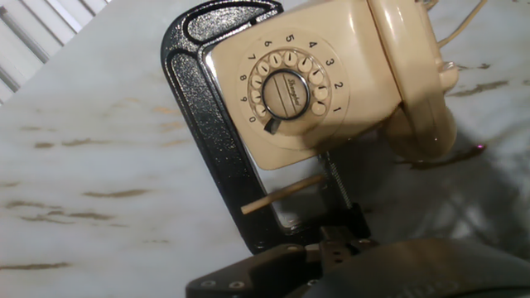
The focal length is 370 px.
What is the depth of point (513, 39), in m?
0.419
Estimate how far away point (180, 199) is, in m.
0.425
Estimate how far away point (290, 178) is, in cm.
42.7
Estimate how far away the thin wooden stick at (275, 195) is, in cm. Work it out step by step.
Actual span ~ 10.0 cm
Endpoints: (242, 210), (323, 175)
Span in the image = sqrt((323 - 242)**2 + (210 - 175)**2) = 88 px
Depth = focal length * actual span / span in the image = 370 * 10.0 / 88 = 42.0 cm
